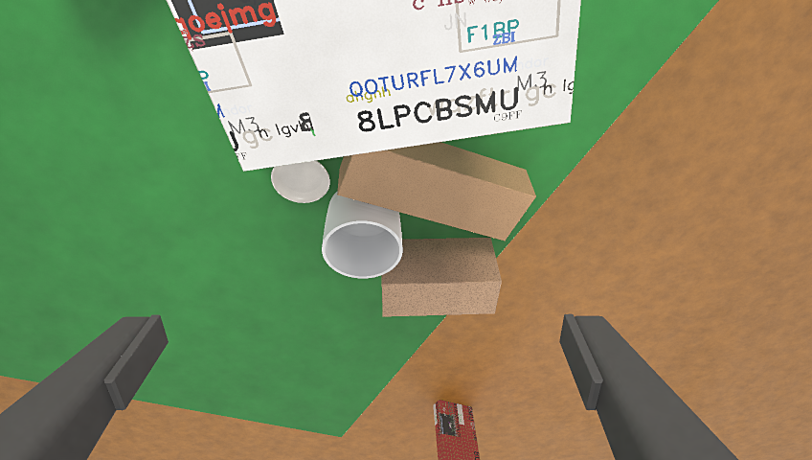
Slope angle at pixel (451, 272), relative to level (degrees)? ~90 deg
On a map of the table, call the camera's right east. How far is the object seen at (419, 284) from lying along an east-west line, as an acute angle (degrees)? ~1 deg
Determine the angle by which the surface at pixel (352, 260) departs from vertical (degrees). ~1 deg
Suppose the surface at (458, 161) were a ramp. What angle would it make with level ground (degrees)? ~90 deg
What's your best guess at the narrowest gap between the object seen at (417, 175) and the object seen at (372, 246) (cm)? ~0.7 centimetres
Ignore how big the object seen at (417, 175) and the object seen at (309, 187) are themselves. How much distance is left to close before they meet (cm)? ~1.2 centimetres
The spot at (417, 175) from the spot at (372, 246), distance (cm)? ~13.6 centimetres
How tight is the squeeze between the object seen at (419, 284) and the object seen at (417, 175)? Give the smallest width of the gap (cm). ~4.0 centimetres
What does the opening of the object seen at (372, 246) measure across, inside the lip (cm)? ~8.0 centimetres
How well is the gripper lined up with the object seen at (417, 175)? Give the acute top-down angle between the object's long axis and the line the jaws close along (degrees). ~22 deg
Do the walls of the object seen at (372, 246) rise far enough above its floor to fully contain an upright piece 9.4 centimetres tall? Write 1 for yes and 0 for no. 0
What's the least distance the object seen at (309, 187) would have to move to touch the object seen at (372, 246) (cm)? ~1.1 centimetres
